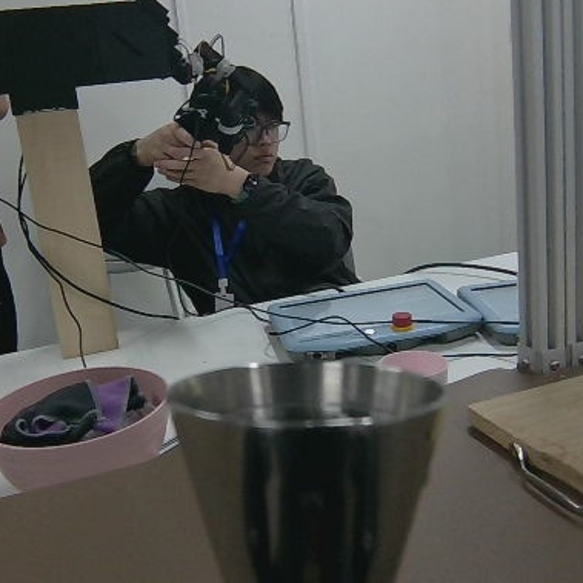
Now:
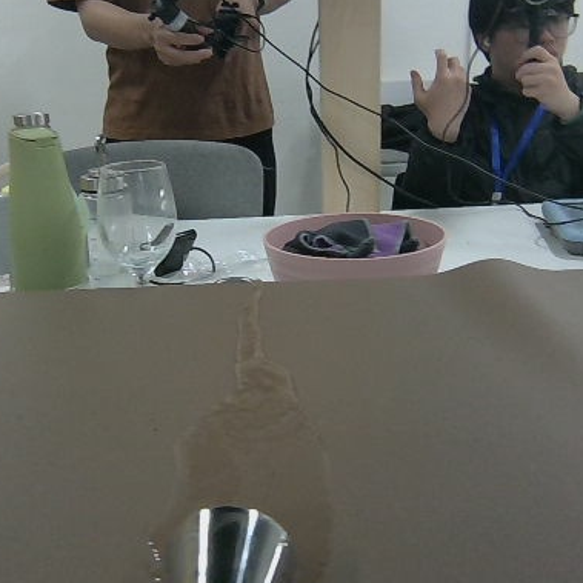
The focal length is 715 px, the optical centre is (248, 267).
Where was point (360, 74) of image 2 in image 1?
[74, 208]
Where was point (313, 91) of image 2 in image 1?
[28, 227]
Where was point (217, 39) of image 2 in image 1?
out of view
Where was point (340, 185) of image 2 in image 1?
[70, 321]
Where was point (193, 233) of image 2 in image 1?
out of view
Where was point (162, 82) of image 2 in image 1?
out of view
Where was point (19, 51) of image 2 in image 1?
out of view
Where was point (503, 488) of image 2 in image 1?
out of view
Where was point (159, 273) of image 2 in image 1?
out of view
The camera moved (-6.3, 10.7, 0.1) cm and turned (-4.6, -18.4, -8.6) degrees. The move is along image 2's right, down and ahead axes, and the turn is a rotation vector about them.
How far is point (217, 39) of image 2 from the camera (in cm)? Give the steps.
Same point in image 1: out of view, so can't triangulate
Depth ≈ 136.4 cm
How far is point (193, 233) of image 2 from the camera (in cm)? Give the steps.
Same point in image 1: out of view, so can't triangulate
Depth ≈ 96.8 cm
